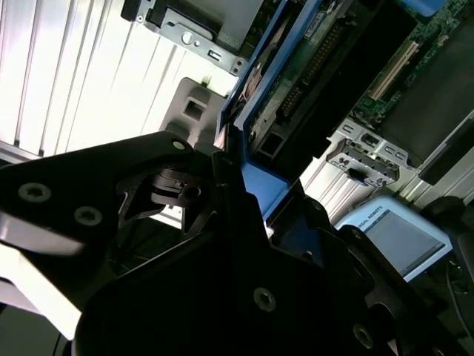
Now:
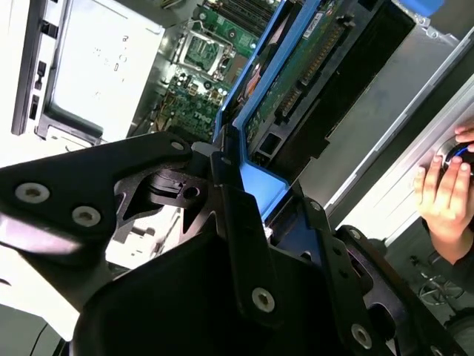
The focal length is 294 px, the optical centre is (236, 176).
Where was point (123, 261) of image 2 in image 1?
[178, 223]
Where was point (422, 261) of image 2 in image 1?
hidden
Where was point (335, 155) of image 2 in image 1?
[450, 79]
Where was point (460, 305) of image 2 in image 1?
out of view
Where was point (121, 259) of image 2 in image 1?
[176, 220]
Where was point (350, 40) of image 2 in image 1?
moved
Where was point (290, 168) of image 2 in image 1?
moved
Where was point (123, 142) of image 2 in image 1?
on the gripper
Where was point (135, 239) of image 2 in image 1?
hidden
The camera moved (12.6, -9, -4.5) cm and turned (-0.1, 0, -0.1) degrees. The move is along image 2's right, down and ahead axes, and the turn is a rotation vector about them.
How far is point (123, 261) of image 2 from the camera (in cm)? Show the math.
Match in image 1: (178, 223)
Lens distortion: small
Without the rotation = (178, 223) rotated by (0.1, 0, 0.1) degrees = (178, 222)
Disparity in x = 178 - 123 = 55 px
Pixels from centre = 178 - 236 = -58 px
Depth = (focal length · move right - pixels from centre · move ahead) / disparity = (294 · 12.6 - (-58) · (-4.5)) / 55 = (3704.4 - 261) / 55 = 3443.4 / 55 = 62.6 cm
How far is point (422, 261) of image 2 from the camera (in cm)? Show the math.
Match in image 1: hidden, so can't triangulate
Depth by eye ≈ 172.7 cm
